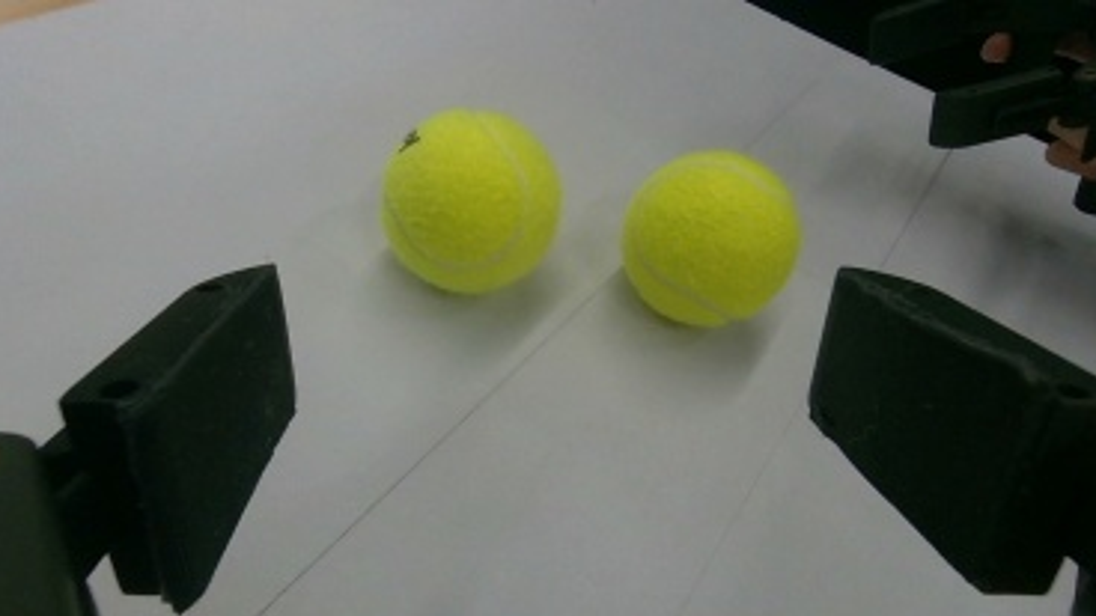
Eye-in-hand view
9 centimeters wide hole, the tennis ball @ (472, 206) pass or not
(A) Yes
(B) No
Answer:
A
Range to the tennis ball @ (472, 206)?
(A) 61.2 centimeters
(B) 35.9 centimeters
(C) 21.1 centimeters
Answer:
C
